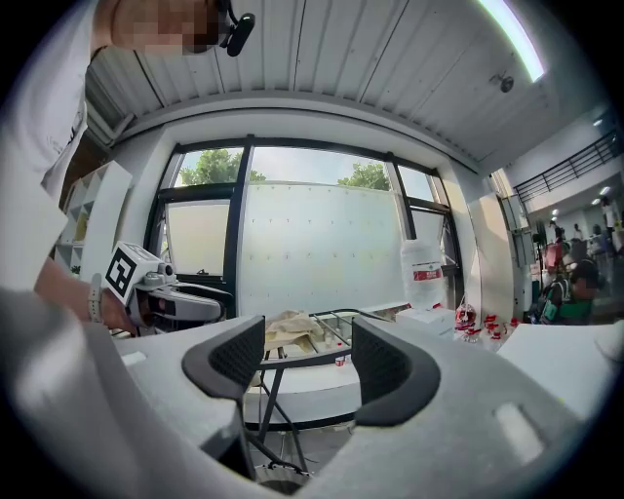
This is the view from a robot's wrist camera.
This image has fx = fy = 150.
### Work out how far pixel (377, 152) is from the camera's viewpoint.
Around 155.9 cm.

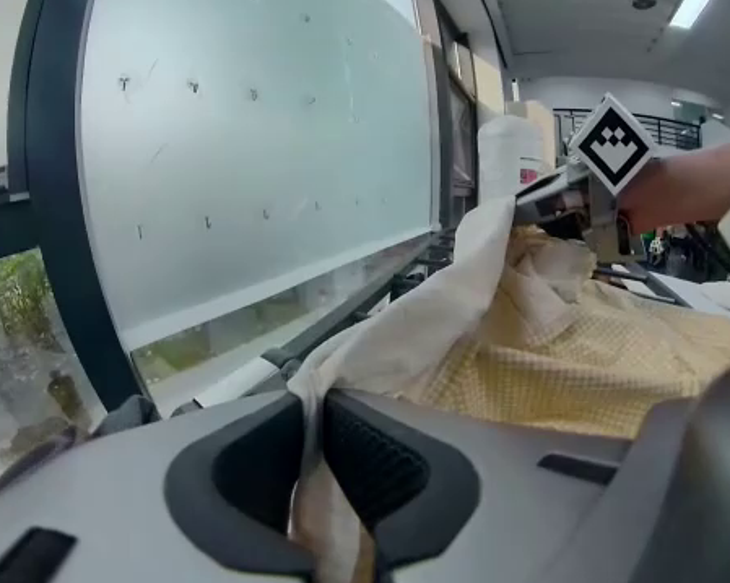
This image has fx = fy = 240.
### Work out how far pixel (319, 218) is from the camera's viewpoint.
Around 73.3 cm.

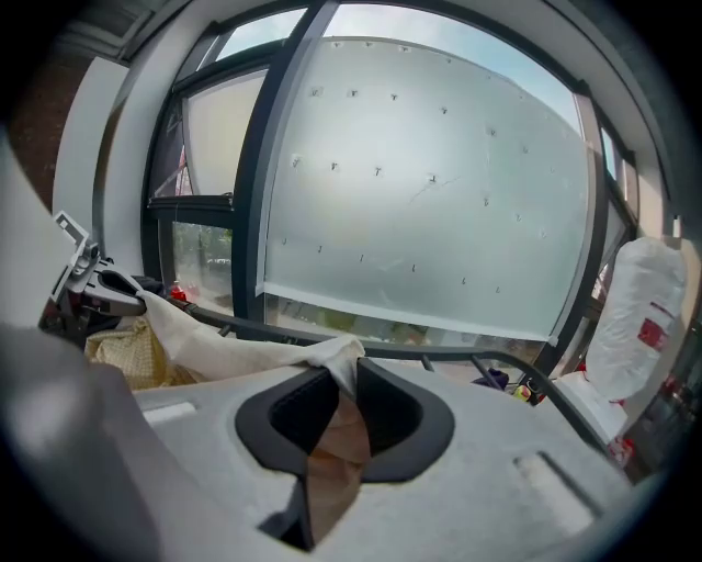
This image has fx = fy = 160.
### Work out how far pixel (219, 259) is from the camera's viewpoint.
Around 73.1 cm.

